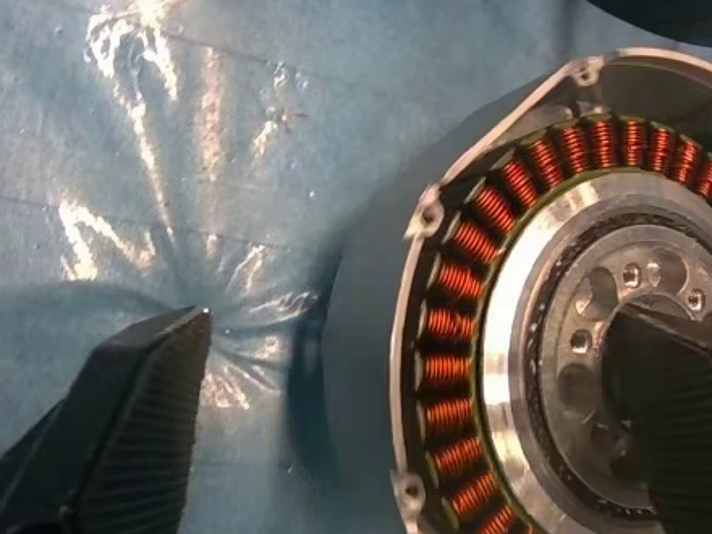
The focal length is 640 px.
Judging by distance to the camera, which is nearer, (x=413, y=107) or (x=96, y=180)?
(x=96, y=180)

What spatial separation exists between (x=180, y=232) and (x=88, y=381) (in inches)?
1.53

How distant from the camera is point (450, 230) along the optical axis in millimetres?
95

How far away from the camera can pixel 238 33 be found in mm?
112

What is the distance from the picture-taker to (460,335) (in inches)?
3.75

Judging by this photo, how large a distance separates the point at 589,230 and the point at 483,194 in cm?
2.0

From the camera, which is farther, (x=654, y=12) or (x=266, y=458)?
(x=654, y=12)

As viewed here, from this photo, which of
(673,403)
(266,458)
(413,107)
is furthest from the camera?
(413,107)

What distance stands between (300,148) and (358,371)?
0.146ft

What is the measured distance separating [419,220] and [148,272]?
0.044 m

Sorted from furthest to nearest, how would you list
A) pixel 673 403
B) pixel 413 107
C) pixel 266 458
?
pixel 413 107 → pixel 266 458 → pixel 673 403

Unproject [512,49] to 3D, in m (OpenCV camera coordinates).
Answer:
(0.034, -0.047, 0.137)

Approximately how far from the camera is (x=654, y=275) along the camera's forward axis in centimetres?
10.8

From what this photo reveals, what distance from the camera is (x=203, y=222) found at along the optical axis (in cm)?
10.5

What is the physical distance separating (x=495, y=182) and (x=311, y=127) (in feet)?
0.121

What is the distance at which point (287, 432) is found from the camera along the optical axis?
4.19 inches

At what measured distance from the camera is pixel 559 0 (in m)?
0.142

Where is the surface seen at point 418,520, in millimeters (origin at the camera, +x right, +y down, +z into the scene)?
(8, 34, 86)

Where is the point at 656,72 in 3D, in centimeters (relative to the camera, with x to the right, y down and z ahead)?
(5.1, -3.3, 10.8)

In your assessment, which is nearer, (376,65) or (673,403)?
(673,403)

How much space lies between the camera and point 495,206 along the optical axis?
0.322ft

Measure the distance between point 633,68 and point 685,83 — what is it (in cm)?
1.1

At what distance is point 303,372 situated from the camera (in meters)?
0.110
